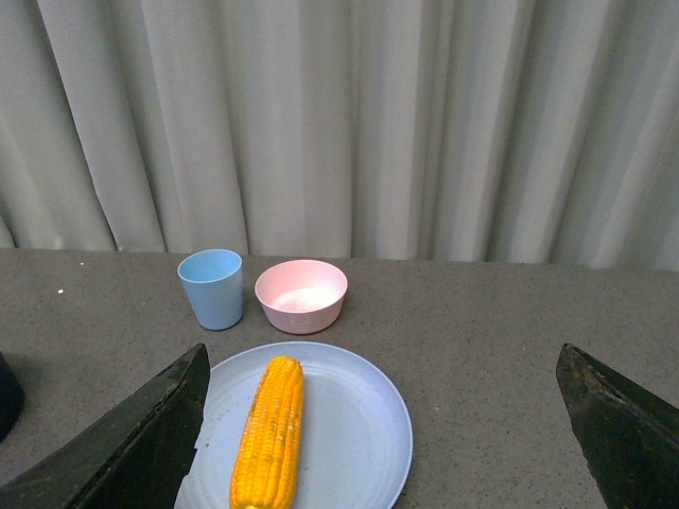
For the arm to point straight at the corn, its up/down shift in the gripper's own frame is 226 millimeters down.
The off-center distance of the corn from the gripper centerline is 64 millimeters left.
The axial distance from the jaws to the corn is 119 millimeters.
